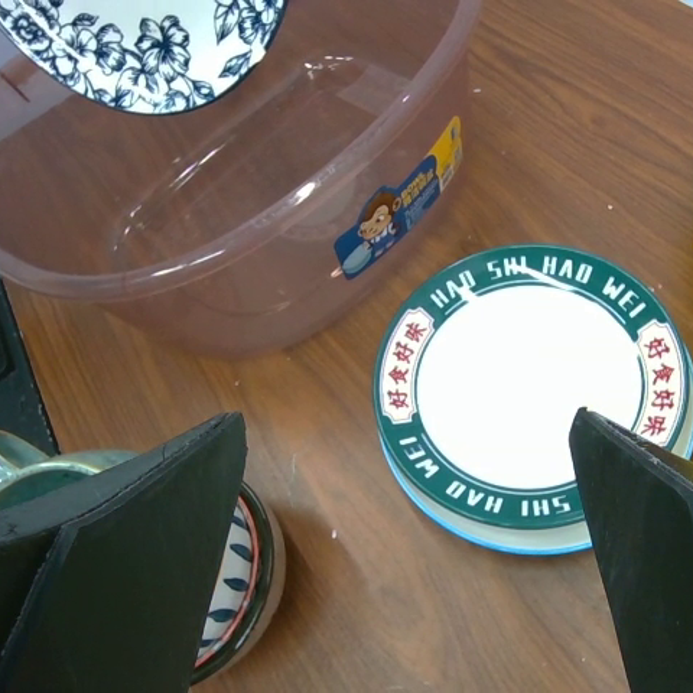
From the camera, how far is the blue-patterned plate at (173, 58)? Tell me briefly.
Depth: 33.3cm.
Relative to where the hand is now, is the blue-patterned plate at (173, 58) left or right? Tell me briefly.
Left, as far as I can tell.
